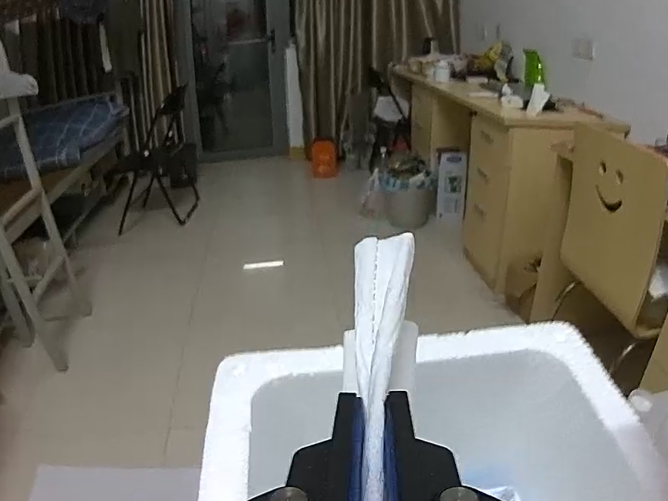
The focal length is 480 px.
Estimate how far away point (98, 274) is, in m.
2.074
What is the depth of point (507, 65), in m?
2.454
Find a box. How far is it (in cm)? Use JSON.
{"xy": [453, 162], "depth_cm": 236.4}
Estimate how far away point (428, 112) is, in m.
2.418
